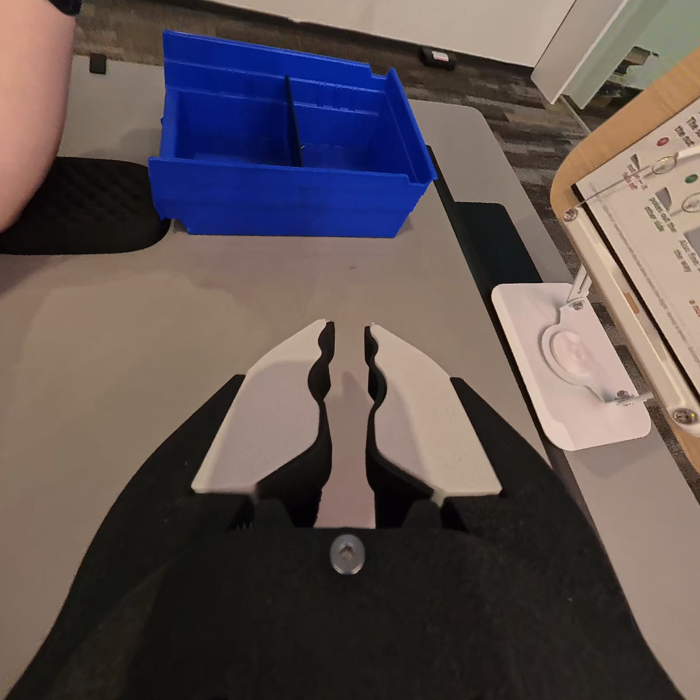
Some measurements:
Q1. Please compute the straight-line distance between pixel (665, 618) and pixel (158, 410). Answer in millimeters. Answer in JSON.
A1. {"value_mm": 524}

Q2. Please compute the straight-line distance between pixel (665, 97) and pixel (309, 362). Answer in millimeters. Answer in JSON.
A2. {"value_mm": 379}

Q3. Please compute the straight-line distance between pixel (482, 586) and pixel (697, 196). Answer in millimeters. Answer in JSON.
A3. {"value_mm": 339}

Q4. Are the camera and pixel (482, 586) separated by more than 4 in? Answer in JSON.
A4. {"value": false}

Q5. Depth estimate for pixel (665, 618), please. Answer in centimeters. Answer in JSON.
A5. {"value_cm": 28.7}

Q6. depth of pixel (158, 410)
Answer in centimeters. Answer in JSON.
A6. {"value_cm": 26.7}

